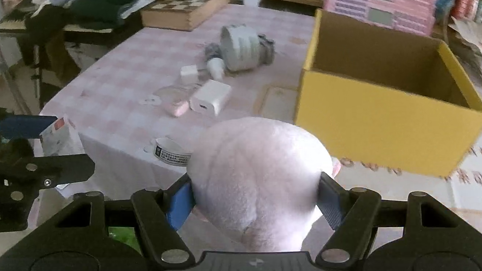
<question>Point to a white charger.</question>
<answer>[210, 96]</answer>
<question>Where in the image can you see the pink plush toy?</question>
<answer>[260, 175]</answer>
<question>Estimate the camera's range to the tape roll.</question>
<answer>17.0 inches.</answer>
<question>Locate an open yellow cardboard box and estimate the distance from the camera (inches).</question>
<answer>[388, 121], 11.0 inches</answer>
